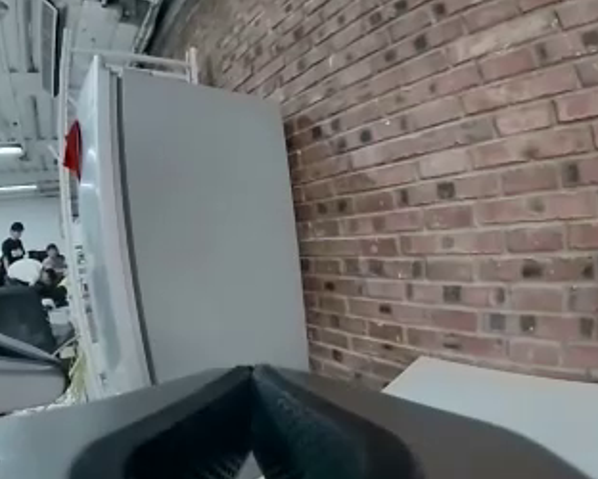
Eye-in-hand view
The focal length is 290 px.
Measured from the camera, the surface at column 476, row 259 is 60.6 centimetres away.
The z-distance from the camera to the surface at column 209, row 234 is 67.3 centimetres.
The surface at column 330, row 322 is farther from the camera than the surface at column 480, row 345 by 31.6 centimetres.
Seen from the camera, the surface at column 85, row 309 lies at a depth of 88.1 centimetres.
The surface at column 112, row 292 is at a depth of 49.5 centimetres.
